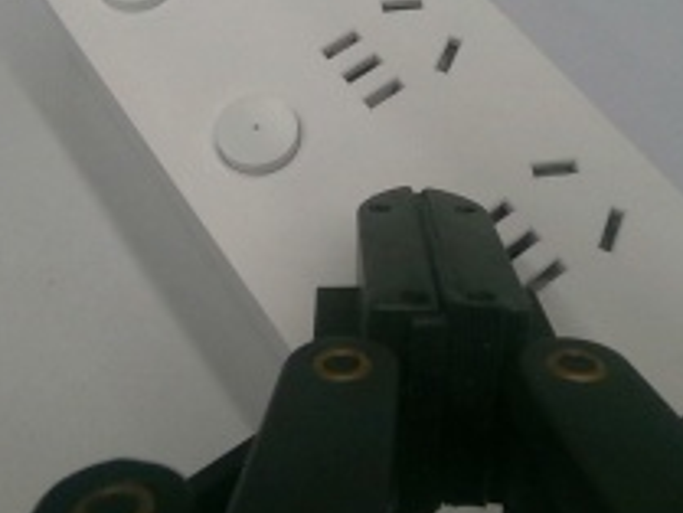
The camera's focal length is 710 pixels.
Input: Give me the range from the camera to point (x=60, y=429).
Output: That's 13.7 cm.
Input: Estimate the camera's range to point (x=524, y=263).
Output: The camera is 11.3 cm from point (x=524, y=263).
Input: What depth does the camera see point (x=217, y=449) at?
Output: About 13.6 cm.
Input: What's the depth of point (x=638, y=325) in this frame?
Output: The depth is 11.0 cm.
